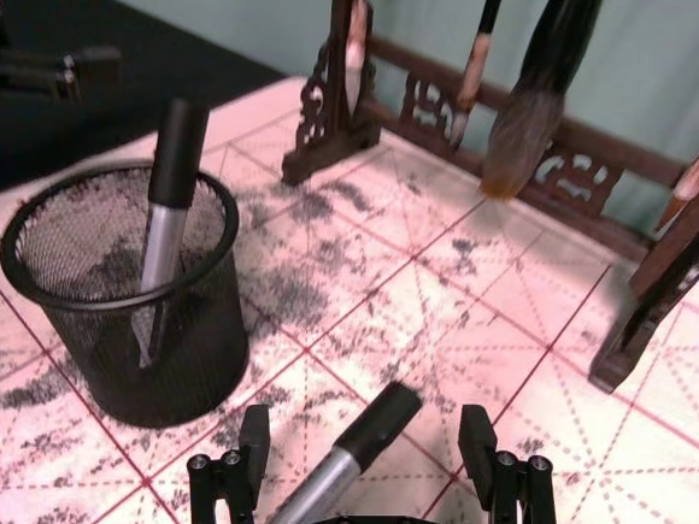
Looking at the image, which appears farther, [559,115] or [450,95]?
[450,95]

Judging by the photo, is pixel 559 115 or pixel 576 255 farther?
pixel 576 255

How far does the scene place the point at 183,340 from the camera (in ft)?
0.641

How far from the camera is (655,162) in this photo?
23.3cm

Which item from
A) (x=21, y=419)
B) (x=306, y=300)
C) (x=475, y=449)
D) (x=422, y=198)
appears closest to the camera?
(x=475, y=449)

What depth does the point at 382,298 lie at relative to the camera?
29.5 cm

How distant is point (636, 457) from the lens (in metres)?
0.234

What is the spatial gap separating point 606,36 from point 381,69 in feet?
0.562

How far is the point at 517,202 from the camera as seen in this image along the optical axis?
0.372 m

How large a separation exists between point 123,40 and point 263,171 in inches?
11.84

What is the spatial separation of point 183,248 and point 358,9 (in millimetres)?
178

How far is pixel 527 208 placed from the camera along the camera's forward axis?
0.368 m

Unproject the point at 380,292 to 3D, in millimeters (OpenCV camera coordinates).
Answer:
(19, 19, 299)

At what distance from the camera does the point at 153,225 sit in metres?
0.205

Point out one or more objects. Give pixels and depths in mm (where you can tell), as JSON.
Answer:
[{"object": "water-based marker", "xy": [328, 472]}, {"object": "brush rack", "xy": [333, 90], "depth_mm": 345}, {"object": "pen holder", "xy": [130, 342], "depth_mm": 183}]

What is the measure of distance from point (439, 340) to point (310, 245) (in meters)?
0.109

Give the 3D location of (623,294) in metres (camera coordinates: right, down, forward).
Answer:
(0.181, 0.022, 0.313)

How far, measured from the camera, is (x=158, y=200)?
202 millimetres
